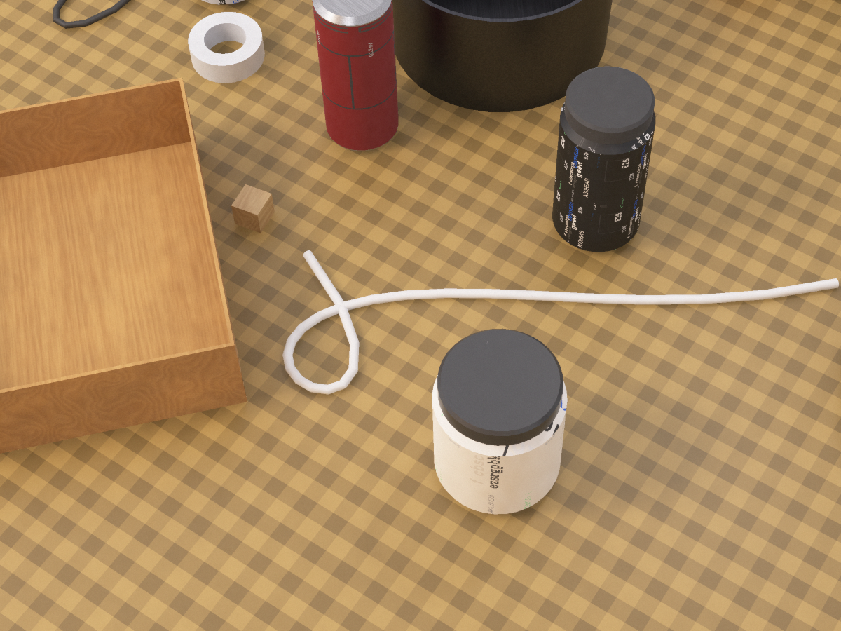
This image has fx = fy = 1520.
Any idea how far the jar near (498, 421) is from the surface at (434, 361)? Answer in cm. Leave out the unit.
14.7
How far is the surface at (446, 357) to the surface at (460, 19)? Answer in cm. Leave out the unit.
28.0
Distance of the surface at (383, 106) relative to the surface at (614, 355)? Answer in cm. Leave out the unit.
24.1
